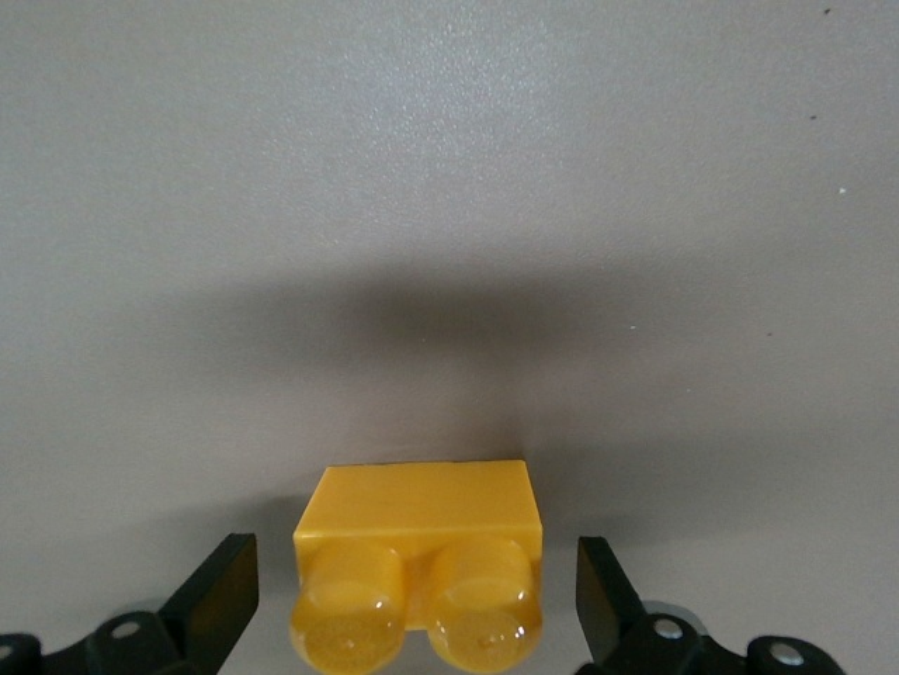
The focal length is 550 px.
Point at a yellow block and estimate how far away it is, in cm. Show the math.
Pixel: (429, 544)
Edges: (299, 569), (540, 566)
Apparent size = √((540 - 299)² + (569 - 566)²) = 241 px
Actual size ≈ 5.9 cm
Depth = focal length × actual size / apparent size = 550 × 5.9 / 241 = 13.5 cm
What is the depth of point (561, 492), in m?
0.17
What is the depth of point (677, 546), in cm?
17.7
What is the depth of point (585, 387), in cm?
16.4
